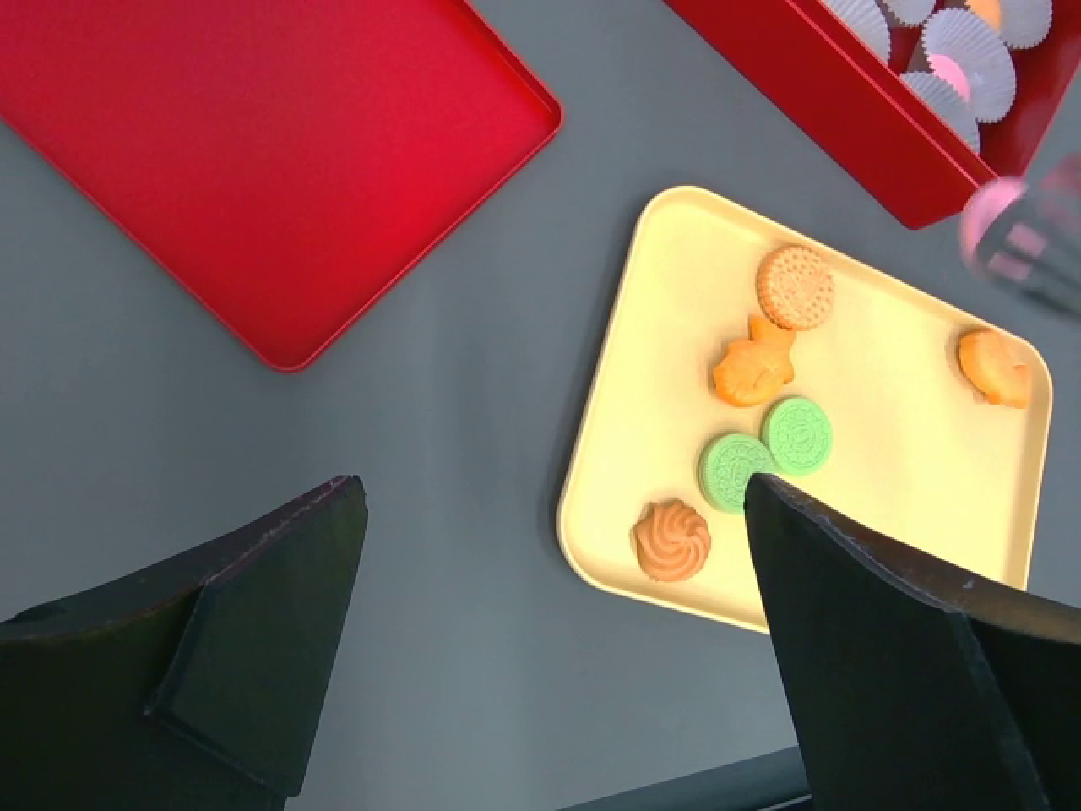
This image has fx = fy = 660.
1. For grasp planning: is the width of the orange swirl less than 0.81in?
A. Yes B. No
B
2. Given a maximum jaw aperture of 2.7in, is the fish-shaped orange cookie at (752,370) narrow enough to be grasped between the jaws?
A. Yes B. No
A
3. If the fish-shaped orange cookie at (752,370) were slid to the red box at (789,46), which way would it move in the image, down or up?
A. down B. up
B
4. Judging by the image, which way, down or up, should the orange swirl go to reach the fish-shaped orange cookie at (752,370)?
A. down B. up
B
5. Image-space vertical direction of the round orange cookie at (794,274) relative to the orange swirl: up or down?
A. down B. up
B
